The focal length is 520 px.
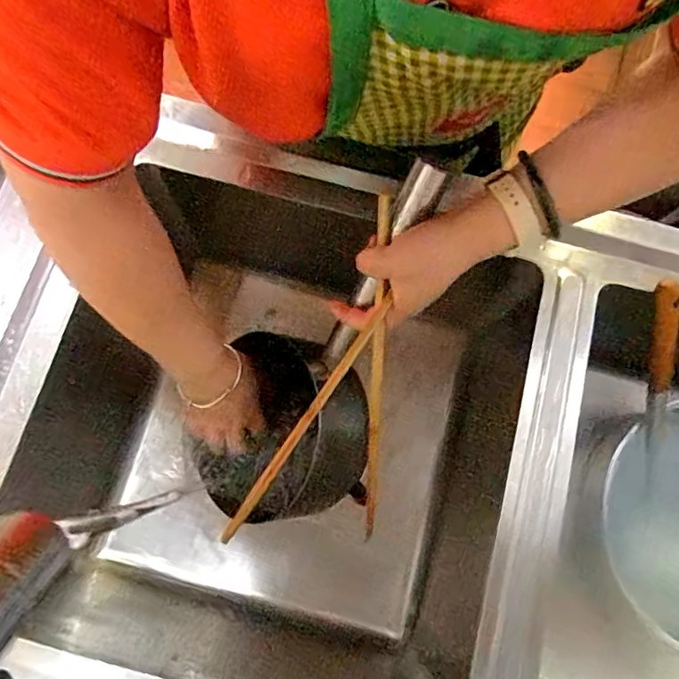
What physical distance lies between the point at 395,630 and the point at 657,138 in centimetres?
56.0

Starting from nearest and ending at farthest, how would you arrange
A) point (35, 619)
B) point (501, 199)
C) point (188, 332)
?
point (501, 199) → point (188, 332) → point (35, 619)

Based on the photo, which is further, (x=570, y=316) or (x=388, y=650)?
(x=388, y=650)

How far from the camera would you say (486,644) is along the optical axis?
15.74 inches

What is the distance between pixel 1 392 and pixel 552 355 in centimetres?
47.4

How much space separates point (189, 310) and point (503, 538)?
315 mm

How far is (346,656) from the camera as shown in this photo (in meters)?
0.598

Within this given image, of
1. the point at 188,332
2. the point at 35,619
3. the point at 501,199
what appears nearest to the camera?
the point at 501,199

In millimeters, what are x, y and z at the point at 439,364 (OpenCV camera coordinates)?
(132, 33, 680)

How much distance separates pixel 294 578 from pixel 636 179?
56.3 cm

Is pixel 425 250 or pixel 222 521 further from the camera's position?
pixel 222 521

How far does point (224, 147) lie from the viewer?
62.4cm

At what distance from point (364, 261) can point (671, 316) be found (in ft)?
0.962

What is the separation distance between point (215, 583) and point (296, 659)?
0.130 m

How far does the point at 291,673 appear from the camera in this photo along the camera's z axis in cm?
58.7

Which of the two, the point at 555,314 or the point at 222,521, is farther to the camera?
the point at 222,521

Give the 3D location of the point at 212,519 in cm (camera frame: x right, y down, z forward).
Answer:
(-15.4, 21.8, 62.8)

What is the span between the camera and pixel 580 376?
1.494 ft

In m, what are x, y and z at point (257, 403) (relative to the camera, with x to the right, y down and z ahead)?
(-0.085, 0.066, 0.539)

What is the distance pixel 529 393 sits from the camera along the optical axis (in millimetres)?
449

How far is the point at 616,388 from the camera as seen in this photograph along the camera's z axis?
679 millimetres

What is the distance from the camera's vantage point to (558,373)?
453 mm

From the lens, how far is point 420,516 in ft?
2.101
